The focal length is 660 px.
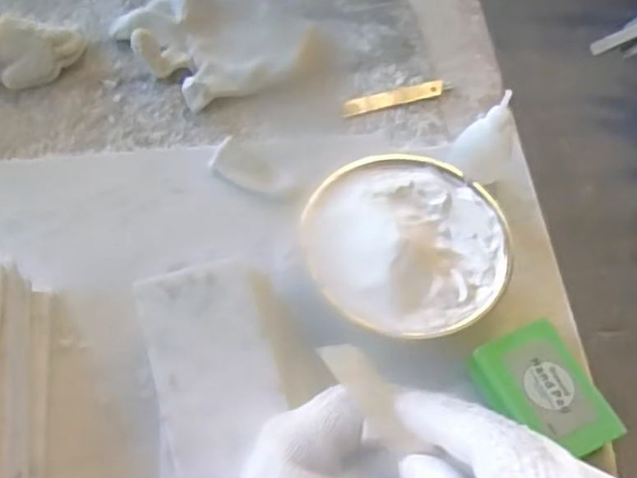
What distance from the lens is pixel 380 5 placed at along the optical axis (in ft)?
2.21

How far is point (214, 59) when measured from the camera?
60.8cm

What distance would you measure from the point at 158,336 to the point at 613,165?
1529mm

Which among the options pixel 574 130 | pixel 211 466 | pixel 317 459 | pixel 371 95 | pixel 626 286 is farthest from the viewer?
pixel 574 130

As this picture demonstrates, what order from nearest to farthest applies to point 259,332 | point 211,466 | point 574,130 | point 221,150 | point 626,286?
point 211,466 < point 259,332 < point 221,150 < point 626,286 < point 574,130

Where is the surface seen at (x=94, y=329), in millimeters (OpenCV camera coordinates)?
(-165, 67, 469)

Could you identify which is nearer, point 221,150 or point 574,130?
point 221,150

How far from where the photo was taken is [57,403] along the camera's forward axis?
0.43m

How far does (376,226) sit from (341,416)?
188 millimetres

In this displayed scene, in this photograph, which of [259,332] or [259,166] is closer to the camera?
[259,332]

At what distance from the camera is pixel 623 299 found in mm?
1552

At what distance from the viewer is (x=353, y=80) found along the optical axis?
61.4 cm

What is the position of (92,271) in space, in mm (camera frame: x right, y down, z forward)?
(-172, 26, 490)

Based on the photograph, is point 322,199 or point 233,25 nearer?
point 322,199

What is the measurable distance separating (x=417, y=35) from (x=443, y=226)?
243 millimetres

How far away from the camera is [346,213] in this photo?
0.47 metres

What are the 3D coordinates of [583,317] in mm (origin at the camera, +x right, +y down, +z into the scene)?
(612, 187, 1566)

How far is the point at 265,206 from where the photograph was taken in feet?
1.76

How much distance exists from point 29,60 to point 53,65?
0.02 metres

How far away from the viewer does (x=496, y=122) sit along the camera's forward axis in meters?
0.50

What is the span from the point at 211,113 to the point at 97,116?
0.10 m

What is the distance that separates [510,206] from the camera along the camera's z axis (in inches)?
22.19

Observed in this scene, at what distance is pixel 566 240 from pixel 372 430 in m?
1.44
